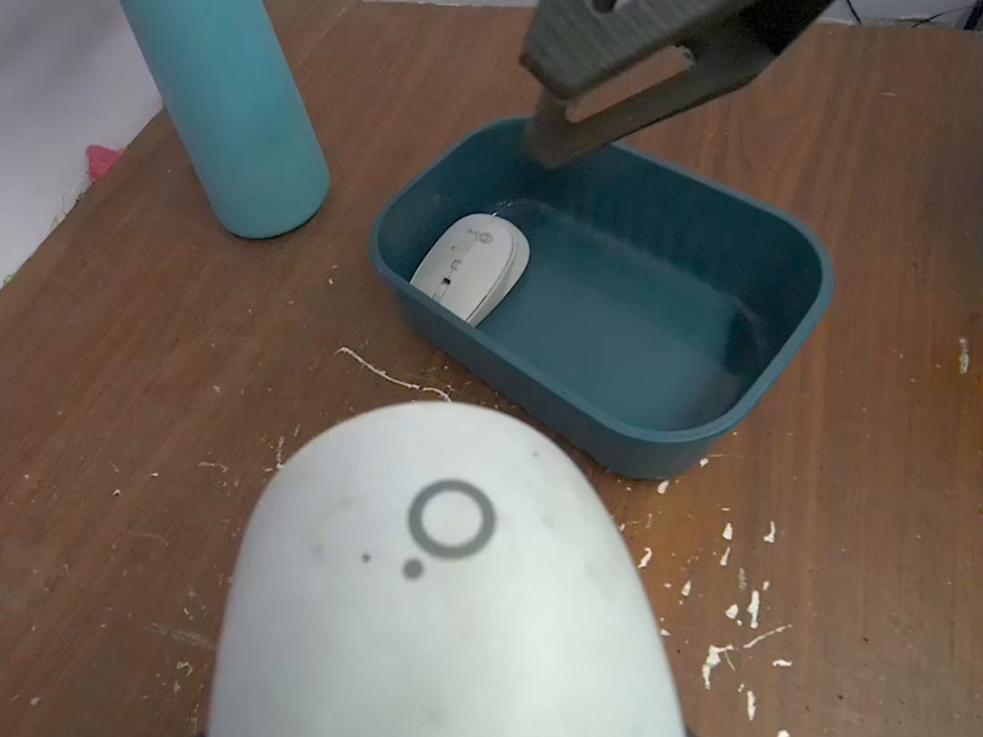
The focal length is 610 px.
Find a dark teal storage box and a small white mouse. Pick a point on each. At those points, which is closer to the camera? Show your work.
Dark teal storage box: at (798, 277), depth ~ 33.5 cm
Small white mouse: at (472, 265), depth ~ 39.8 cm
Compare the depths: 33.5 < 39.8
Closer: dark teal storage box
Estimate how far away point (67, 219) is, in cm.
55.4
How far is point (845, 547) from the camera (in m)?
0.304
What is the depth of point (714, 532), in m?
0.318
